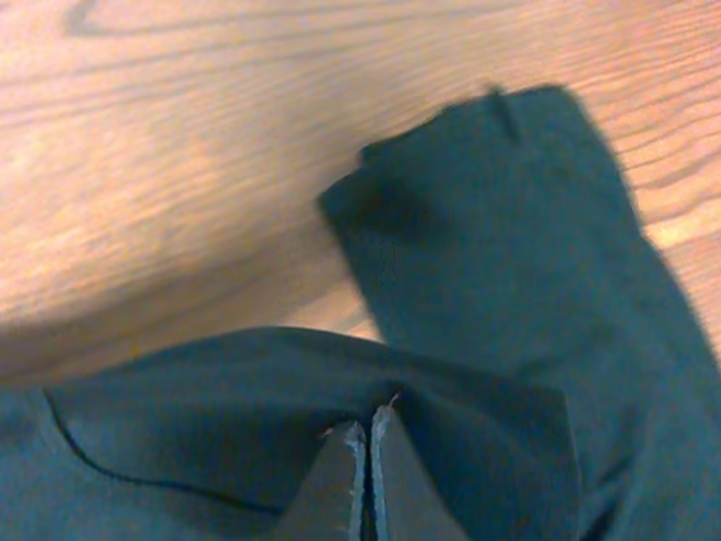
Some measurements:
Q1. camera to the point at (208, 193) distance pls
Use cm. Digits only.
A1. 29.2

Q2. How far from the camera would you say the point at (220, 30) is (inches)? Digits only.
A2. 12.5

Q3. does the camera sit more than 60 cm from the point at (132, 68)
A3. no

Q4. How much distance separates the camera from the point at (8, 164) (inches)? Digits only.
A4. 11.5

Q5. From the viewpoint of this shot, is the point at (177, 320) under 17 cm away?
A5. no

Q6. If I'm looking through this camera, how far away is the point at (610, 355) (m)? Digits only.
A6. 0.270

